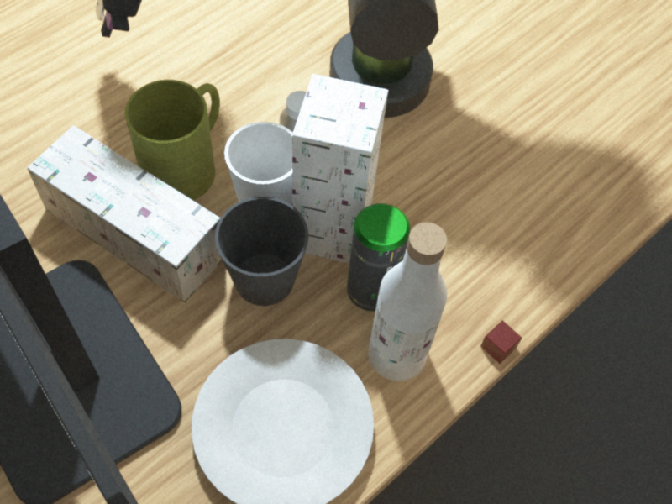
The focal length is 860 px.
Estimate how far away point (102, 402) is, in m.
0.835
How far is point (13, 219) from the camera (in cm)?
62.0
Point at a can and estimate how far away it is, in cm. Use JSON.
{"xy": [375, 251], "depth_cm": 79.6}
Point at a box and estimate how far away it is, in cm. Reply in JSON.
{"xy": [128, 212], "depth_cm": 86.2}
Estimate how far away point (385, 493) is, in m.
1.563
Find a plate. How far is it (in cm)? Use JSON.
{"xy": [282, 424], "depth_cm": 83.8}
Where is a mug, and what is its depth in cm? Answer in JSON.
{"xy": [171, 121], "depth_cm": 96.4}
